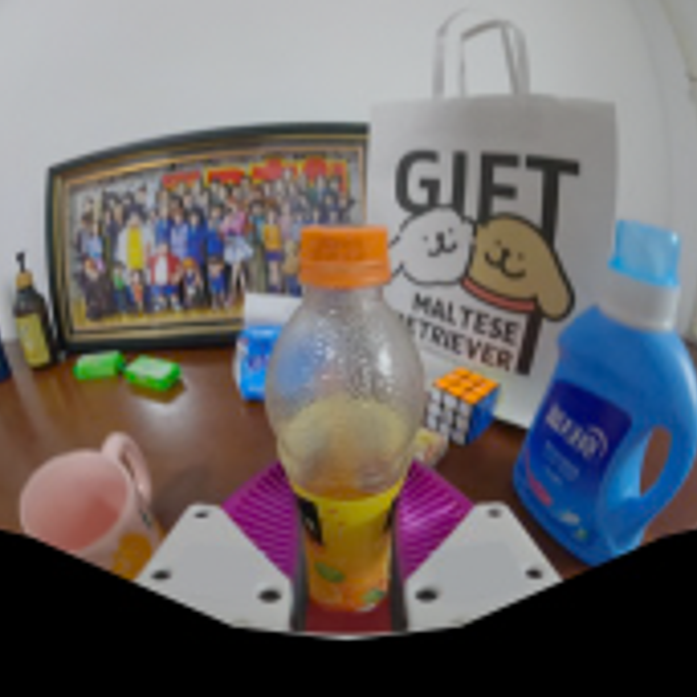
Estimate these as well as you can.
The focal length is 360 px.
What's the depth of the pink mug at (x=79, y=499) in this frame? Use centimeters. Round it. 18 cm
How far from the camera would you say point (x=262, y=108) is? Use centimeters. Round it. 50 cm
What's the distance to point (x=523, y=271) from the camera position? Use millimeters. 312 mm
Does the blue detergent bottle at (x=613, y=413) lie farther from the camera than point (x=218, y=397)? no
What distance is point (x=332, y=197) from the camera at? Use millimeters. 538 mm
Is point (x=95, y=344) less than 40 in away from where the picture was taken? yes
